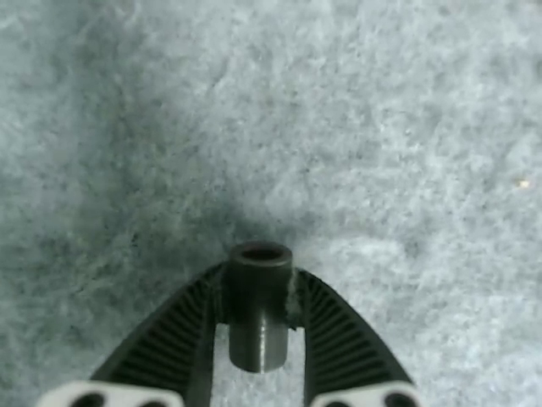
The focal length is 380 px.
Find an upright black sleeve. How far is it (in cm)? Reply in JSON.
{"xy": [258, 315], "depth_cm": 10.3}
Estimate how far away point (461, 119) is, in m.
0.128
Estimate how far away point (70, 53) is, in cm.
13.6
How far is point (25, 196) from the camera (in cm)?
13.3
